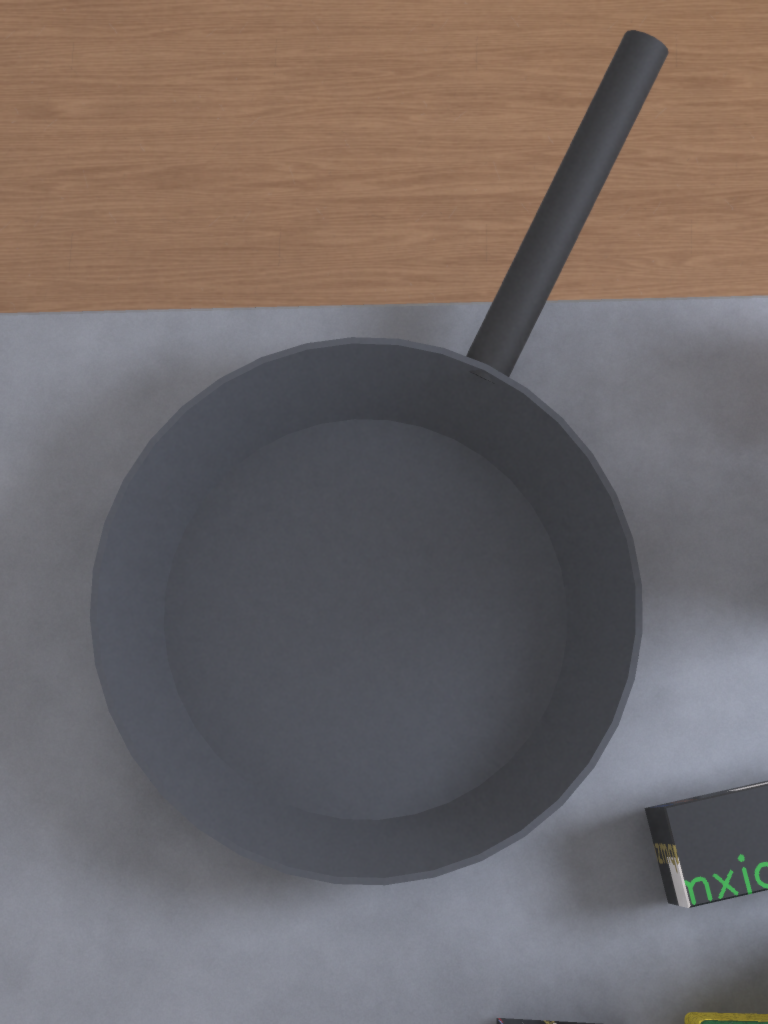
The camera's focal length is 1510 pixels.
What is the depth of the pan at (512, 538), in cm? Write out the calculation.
True size ≈ 19.9 cm
Edge pixels: (344, 338), (633, 682)
Size in the image = √((633 - 344)² + (682 - 338)²) = 449 px
Distance = focal length · true size / size in the image = 1510 · 19.9 / 449 = 66.9 cm
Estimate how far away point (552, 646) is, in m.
0.69
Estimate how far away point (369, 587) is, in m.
0.70
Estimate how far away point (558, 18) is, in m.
1.81
